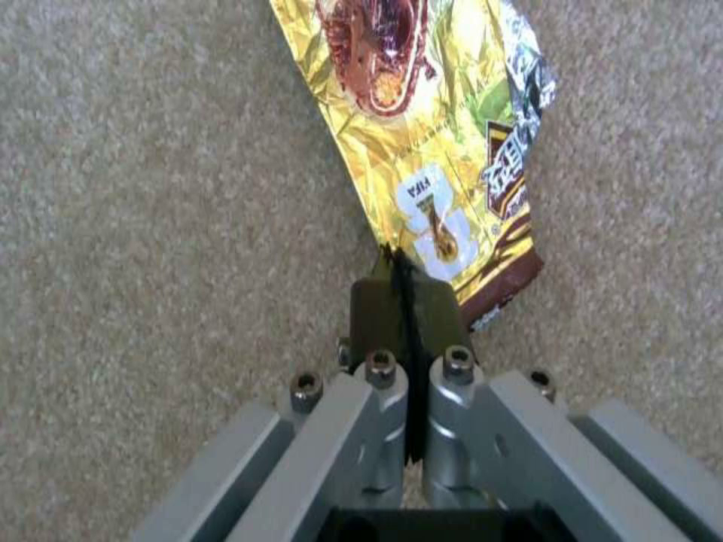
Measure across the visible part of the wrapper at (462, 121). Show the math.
Actual size ≈ 7.6 cm
Opposite edges: (349, 173), (554, 80)
Size in the image = √((554 - 349)² + (173 - 80)²) = 225 px
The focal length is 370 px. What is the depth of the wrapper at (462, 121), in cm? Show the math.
Depth = focal length · actual size / size in the image = 370 · 7.6 / 225 = 12.5 cm
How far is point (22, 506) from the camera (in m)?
0.137
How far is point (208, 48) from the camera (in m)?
0.137
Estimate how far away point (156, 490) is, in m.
0.140
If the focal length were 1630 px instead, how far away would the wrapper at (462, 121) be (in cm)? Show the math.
Depth = focal length · actual size / size in the image = 1630 · 7.6 / 225 = 55.1 cm
